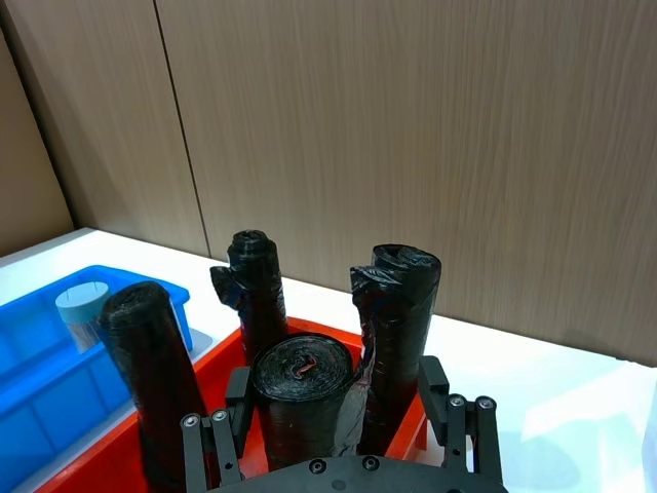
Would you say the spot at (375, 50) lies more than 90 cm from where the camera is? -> no
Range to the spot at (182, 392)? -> 24.9 cm
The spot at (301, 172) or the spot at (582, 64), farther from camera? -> the spot at (301, 172)
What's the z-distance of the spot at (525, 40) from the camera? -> 33.0 cm
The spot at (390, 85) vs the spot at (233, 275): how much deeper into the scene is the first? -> 9.8 cm
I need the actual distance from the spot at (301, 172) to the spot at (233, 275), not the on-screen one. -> 23.5 cm
